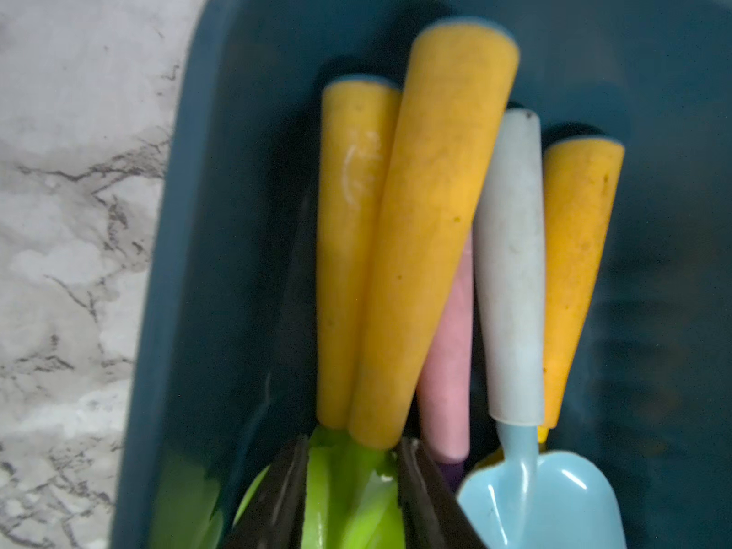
**Need depth of the pink handle at column 449, row 379 from the camera. Give it in centimeters. No need to be exact. Format: JSON**
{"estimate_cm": 10}

**How far from the camera would you say the surface at column 70, row 433 is? Give it in centimeters. No need to be exact. Format: JSON**
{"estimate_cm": 10}

**If I'm looking through this camera, how far away is the surface at column 546, row 513? Give it in centimeters. No need to be exact. Format: JSON**
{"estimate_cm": 11}

**Find the distance between the surface at column 41, row 233 and the camera. Give it in centimeters. No need to be exact. Format: JSON**
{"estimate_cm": 10}

**How far is the surface at column 311, row 206 from me, looking through this camera? Give it in centimeters. No need to be exact. Format: JSON**
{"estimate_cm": 12}

**Say whether the surface at column 347, row 209 is located less than 20 cm from the camera that shot this. Format: JSON**
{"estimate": true}

**Give the depth of the surface at column 6, row 106 relative to the camera. Give it in centimeters. No need to be exact. Format: JSON**
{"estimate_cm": 10}

